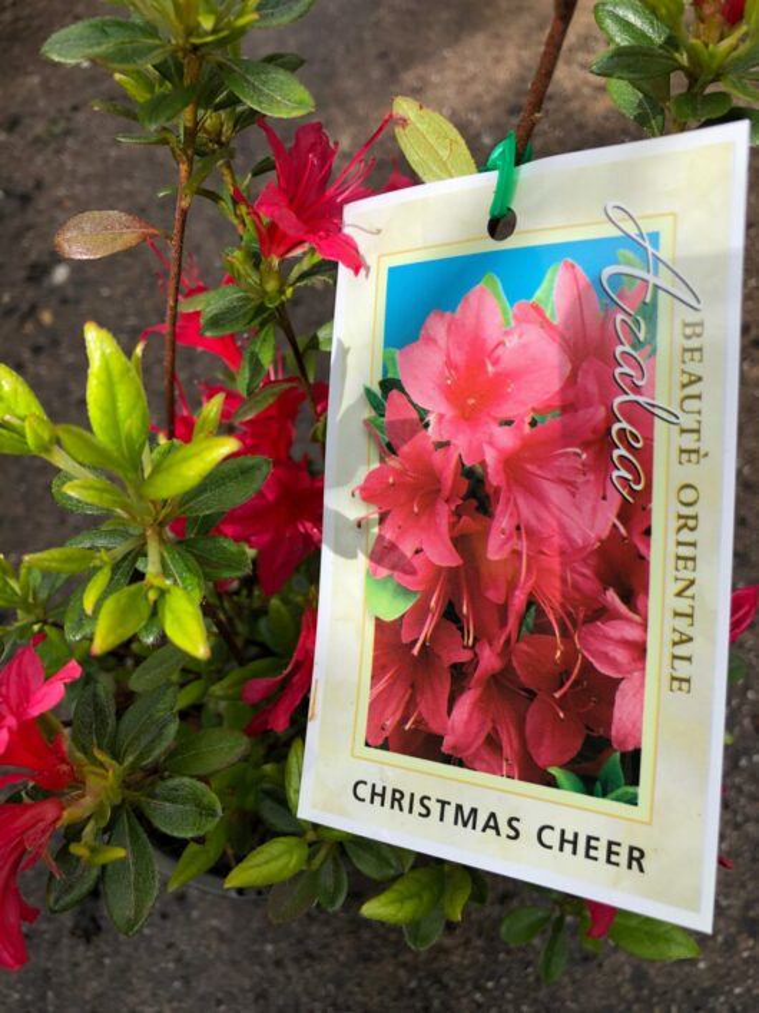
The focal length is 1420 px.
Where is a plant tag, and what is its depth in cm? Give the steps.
Position in the image: (540, 523)
Edge pixels: (511, 873), (563, 156)
Size in pixels = √((563 - 511)² + (873 - 156)²) = 719 px
Physical size ≈ 12.9 cm
Depth = focal length · physical size / size in pixels = 1420 · 12.9 / 719 = 25.5 cm
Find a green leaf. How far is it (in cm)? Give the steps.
Position in the image: (115, 397)
Edge pixels: (95, 324), (135, 469)
Size in pixels = √((135 - 95)² + (469 - 324)²) = 150 px
Physical size ≈ 2.5 cm
Depth = focal length · physical size / size in pixels = 1420 · 2.5 / 150 = 23.7 cm
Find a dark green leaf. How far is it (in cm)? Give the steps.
Position in the image: (131, 876)
Edge pixels: (129, 934), (131, 810)
Size in pixels = √((131 - 129)² + (934 - 810)²) = 124 px
Physical size ≈ 2.5 cm
Depth = focal length · physical size / size in pixels = 1420 · 2.5 / 124 = 28.6 cm
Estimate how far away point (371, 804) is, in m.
0.27
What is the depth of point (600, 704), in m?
0.26
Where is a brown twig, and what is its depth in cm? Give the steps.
Position in the image: (178, 248)
Edge pixels: (169, 437), (192, 56)
Size in pixels = √((192 - 169)² + (437 - 56)²) = 382 px
Physical size ≈ 7.4 cm
Depth = focal length · physical size / size in pixels = 1420 · 7.4 / 382 = 27.5 cm
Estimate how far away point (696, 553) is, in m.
0.24
